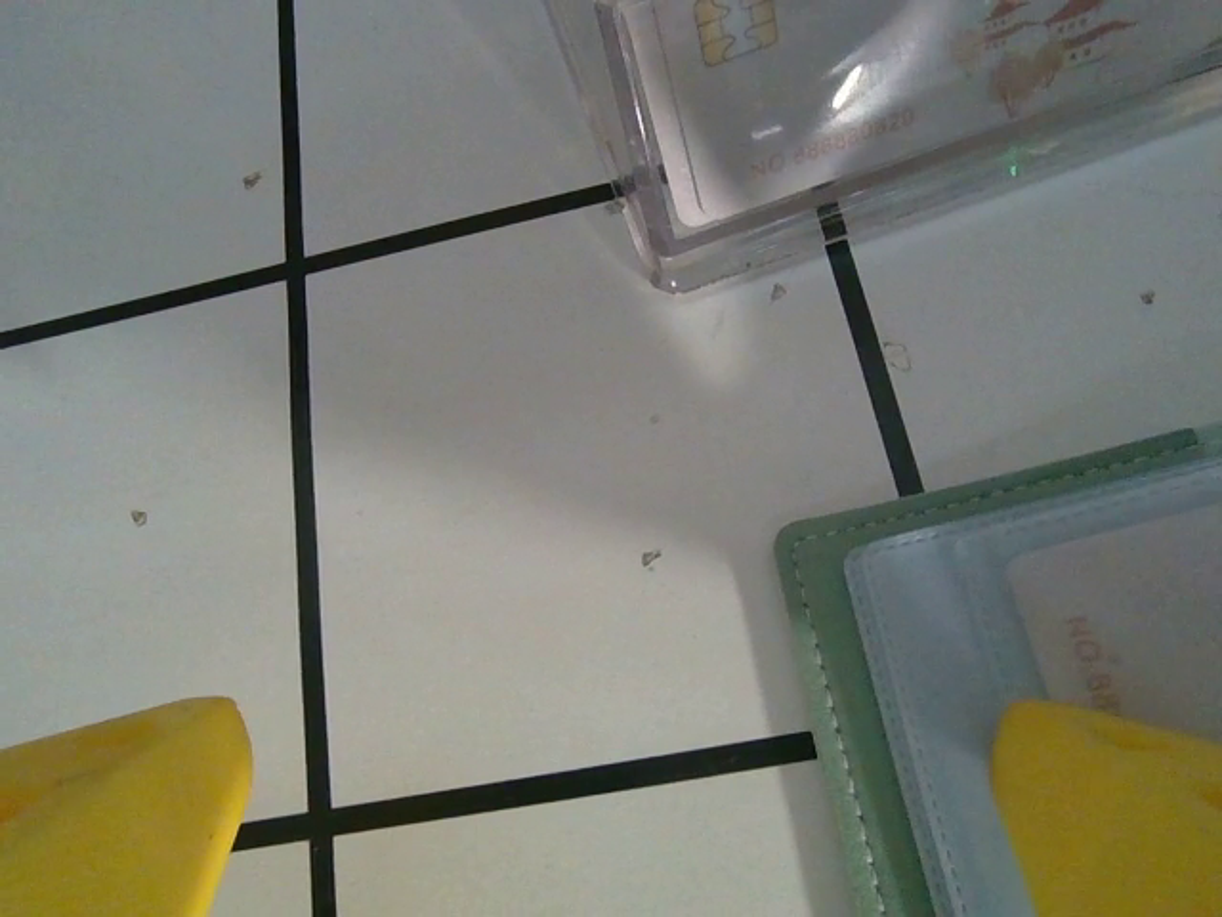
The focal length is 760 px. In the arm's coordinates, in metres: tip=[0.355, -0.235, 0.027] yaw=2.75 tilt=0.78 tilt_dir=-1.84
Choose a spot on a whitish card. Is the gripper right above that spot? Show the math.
Whitish card: pixel (1127, 612)
Spot straight below the gripper: (634, 732)
Gap right in the image ≈ 0.067 m
Gap up in the image ≈ 0.014 m
Image right, in the arm's axes = (cos(yaw), sin(yaw)) = (cos(2.75), sin(2.75)) = (-0.924, 0.382)
Image up, in the arm's axes = (-sin(yaw), cos(yaw)) = (-0.382, -0.924)
Move = gap right * image right + gap up * image up = 0.067 * (-0.924, 0.382) + 0.014 * (-0.382, -0.924) = (-0.067, 0.013) m
New position = tip + move = (0.355, -0.235) + (-0.067, 0.013) = (0.288, -0.222) m
Length of the move = sqrt((-0.067)^2 + 0.013^2) = 0.068 m
Lined up (within 0.02 m)? 0.068 >= 0.02, so no
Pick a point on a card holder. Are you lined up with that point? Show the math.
Card holder: pixel (825, 633)
Spot straight below the gripper: (634, 732)
Gap right in the image ≈ 0.028 m
Gap up in the image ≈ 0.013 m
Image right, in the arm's axes = (cos(yaw), sin(yaw)) = (cos(2.75), sin(2.75)) = (-0.924, 0.382)
Image up, in the arm's axes = (-sin(yaw), cos(yaw)) = (-0.382, -0.924)
Move = gap right * image right + gap up * image up = 0.028 * (-0.924, 0.382) + 0.013 * (-0.382, -0.924) = (-0.031, -0.001) m
New position = tip + move = (0.355, -0.235) + (-0.031, -0.001) = (0.324, -0.236) m
Length of the move = sqrt((-0.031)^2 + (-0.001)^2) = 0.031 m
Lined up (within 0.02 m)? 0.031 >= 0.02, so no
